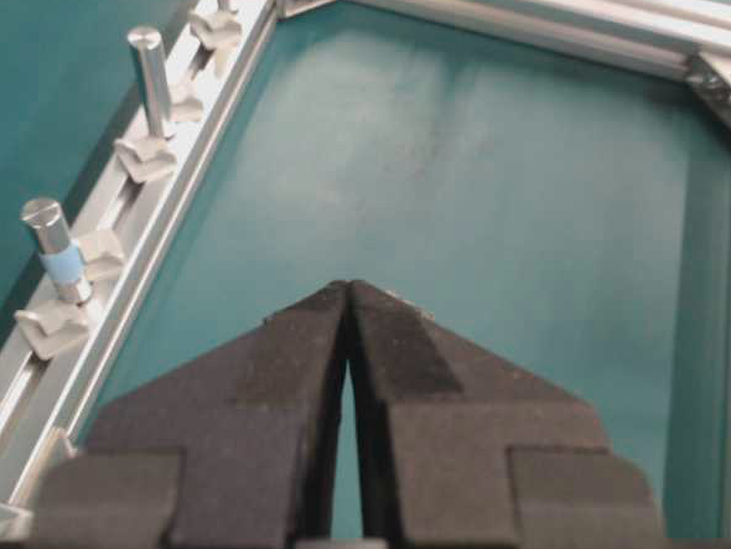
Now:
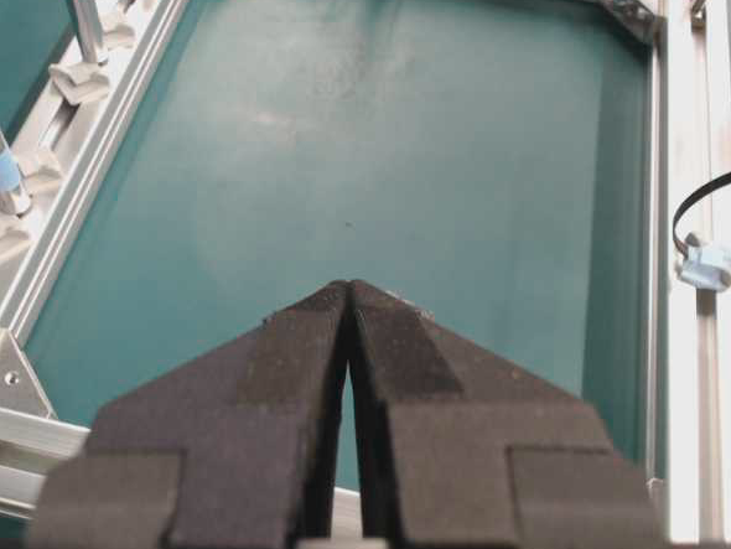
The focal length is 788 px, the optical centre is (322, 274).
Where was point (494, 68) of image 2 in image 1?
[574, 150]
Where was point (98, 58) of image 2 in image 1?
[165, 133]
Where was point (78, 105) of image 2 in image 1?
[143, 184]
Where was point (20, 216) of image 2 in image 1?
[79, 305]
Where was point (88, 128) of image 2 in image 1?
[152, 208]
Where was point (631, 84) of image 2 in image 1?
[719, 173]
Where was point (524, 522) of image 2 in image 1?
on the gripper
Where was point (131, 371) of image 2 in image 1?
hidden
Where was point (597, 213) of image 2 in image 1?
[683, 317]
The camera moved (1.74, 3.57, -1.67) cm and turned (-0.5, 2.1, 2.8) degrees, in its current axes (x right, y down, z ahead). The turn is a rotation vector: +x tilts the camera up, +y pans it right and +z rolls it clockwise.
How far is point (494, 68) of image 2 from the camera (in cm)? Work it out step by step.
Match in image 1: (574, 150)
Lens distortion: small
With the camera's turn undone = (574, 150) rotated by (0.5, -2.1, -2.8) degrees = (536, 133)
Shift in y = 133 - 68 = 65 px
Pixels from centre = 133 - 274 = -141 px
Depth = (focal length * move down - pixels from centre * move ahead) / shift = (788 * 3.57 - (-141) * (-1.67)) / 65 = (2813.16 - 235.47) / 65 = 2577.69 / 65 = 39.7 cm
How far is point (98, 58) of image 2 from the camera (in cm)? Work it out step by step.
Match in image 1: (165, 133)
Lens distortion: small
With the camera's turn undone = (165, 133) rotated by (0.5, -2.1, -2.8) degrees = (128, 133)
Shift in y = 133 - 58 = 75 px
Pixels from centre = 133 - 274 = -141 px
Depth = (focal length * move down - pixels from centre * move ahead) / shift = (788 * 3.57 - (-141) * (-1.67)) / 75 = (2813.16 - 235.47) / 75 = 2577.69 / 75 = 34.4 cm
